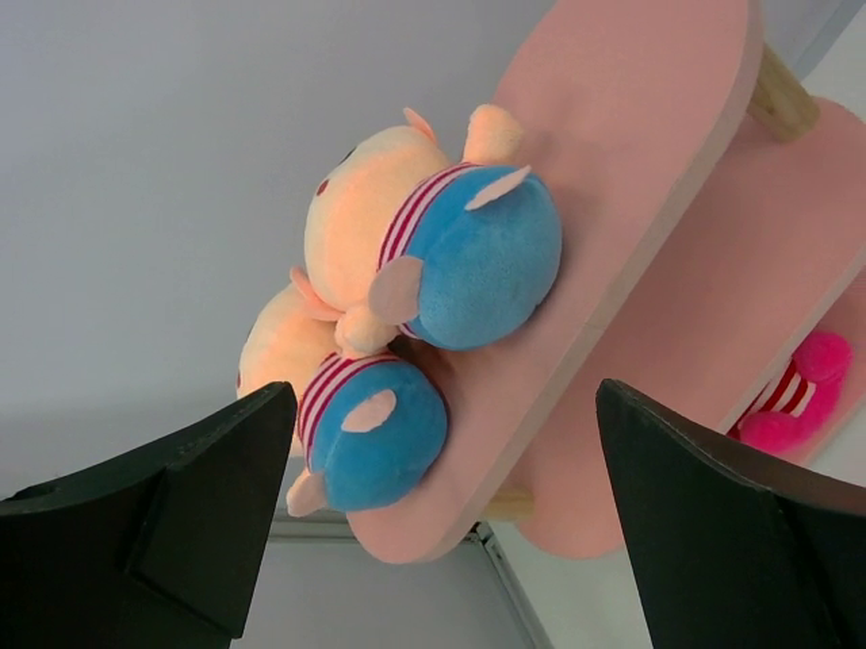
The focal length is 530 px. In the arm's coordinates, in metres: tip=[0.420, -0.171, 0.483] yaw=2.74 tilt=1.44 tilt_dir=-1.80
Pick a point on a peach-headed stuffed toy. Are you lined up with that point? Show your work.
Peach-headed stuffed toy: pixel (428, 249)
Where the gripper would land, going straight down: (658, 450)
Offset right in the picture ≈ -0.039 m
Offset up in the picture ≈ 0.081 m
Picture right, in the arm's axes = (cos(yaw), sin(yaw)) = (cos(2.74), sin(2.74)) = (-0.920, 0.391)
Picture up, in the arm's axes = (-sin(yaw), cos(yaw)) = (-0.391, -0.920)
Move = offset right × picture right + offset up × picture up = -0.039 × (-0.920, 0.391) + 0.081 × (-0.391, -0.920) = (0.004, -0.090) m
New position = tip + move = (0.420, -0.171) + (0.004, -0.090) = (0.424, -0.261) m
Length of the move = √(0.004² + (-0.090)²) = 0.090 m
Lined up (within 0.02 m)? 0.090 ≥ 0.02, so no
